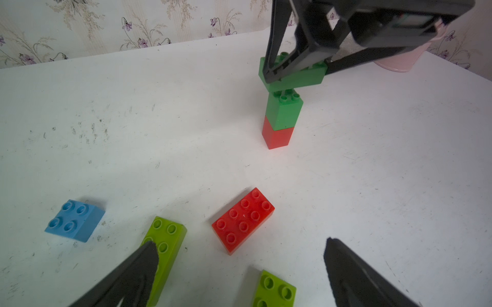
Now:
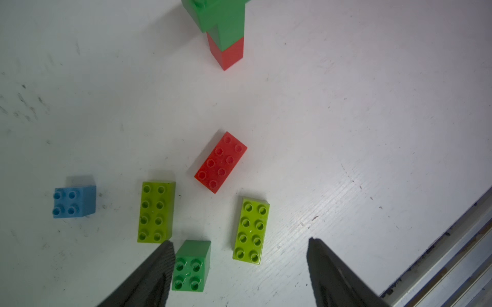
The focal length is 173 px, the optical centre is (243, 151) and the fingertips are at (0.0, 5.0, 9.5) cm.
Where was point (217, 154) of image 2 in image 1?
[242, 206]
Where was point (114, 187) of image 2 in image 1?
[121, 218]
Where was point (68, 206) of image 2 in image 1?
[69, 220]
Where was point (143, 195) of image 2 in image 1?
[150, 231]
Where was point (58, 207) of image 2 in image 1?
[58, 219]
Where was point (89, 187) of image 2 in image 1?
[99, 209]
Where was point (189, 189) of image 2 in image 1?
[199, 243]
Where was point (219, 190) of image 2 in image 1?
[235, 253]
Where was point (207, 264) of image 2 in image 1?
out of view
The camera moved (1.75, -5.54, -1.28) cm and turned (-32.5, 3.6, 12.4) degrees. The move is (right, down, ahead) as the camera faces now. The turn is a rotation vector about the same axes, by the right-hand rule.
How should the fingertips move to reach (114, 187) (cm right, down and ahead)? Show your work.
Same point in image 1: (121, 218)
Lens distortion: small
With the camera's turn undone = (121, 218) rotated by (32.5, -3.6, -12.4) degrees = (122, 142)
Shift in y = 142 - 187 = -45 px
Pixels from centre = 142 - 151 = -9 px
Depth = (focal length * move down - pixels from centre * move ahead) / shift = (173 * (-5.54) - (-9) * (-1.28)) / (-45) = (-958.42 - 11.52) / (-45) = -969.94 / (-45) = 21.6 cm
Right of the camera: about -16.1 cm
Down from the camera: about 4.3 cm
From the fingertips = (right, down, depth) - fingertips = (-16.1, 4.3, 21.6) - (0.0, 5.0, 9.5) = (-16.1, -0.7, 12.1) cm
If I closed now, would that point be between the fingertips? no
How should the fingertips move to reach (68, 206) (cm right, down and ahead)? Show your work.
Same point in image 1: (69, 220)
Lens distortion: small
With the camera's turn undone = (69, 220) rotated by (32.5, -3.6, -12.4) degrees = (75, 155)
Shift in y = 155 - 206 = -51 px
Pixels from centre = 155 - 151 = 4 px
Depth = (focal length * move down - pixels from centre * move ahead) / shift = (173 * (-5.54) - 4 * (-1.28)) / (-51) = (-958.42 - (-5.12)) / (-51) = -953.3 / (-51) = 18.7 cm
Right of the camera: about -19.0 cm
Down from the camera: about 5.6 cm
From the fingertips = (right, down, depth) - fingertips = (-19.0, 5.6, 18.7) - (0.0, 5.0, 9.5) = (-19.0, 0.6, 9.2) cm
If I closed now, would that point be between the fingertips? no
